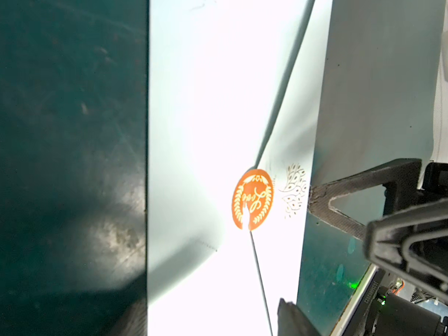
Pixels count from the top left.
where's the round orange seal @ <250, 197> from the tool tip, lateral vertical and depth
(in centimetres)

1.9 cm right, 2.0 cm up and 4.7 cm forward to get there.

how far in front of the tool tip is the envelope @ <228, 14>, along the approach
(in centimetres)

5.4 cm along the approach axis.

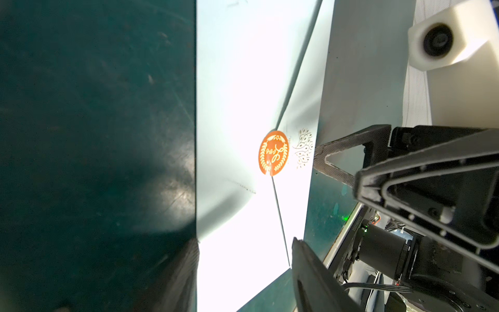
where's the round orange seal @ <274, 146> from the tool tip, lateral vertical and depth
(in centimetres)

2.0 cm right, 3.3 cm up and 5.1 cm forward to get there.

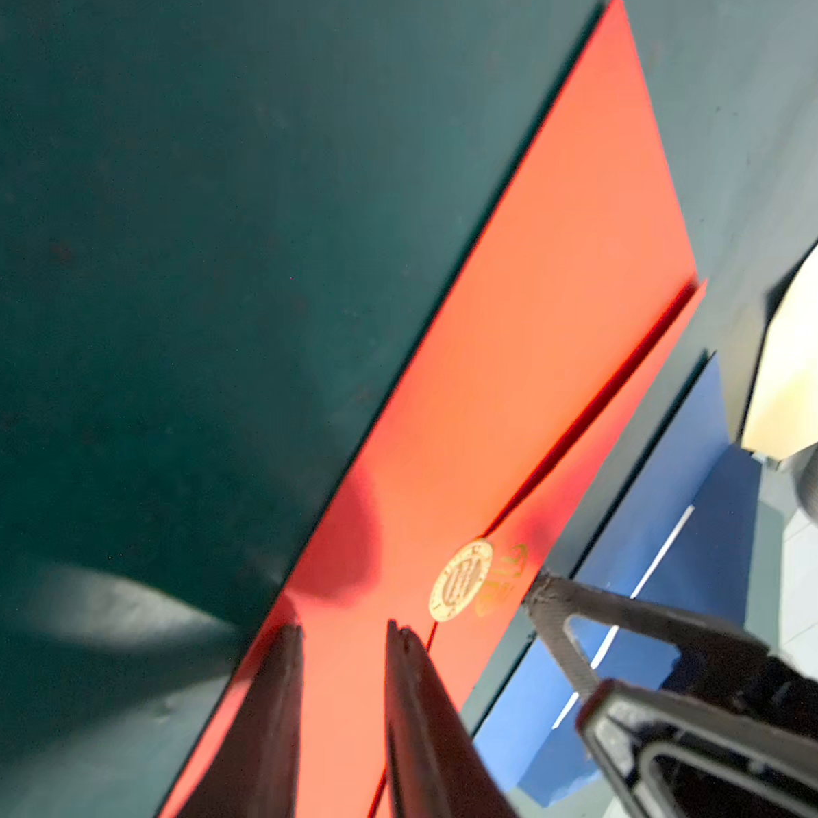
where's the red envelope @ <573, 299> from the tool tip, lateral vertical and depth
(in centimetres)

5.4 cm right, 5.6 cm up and 4.7 cm forward to get there.

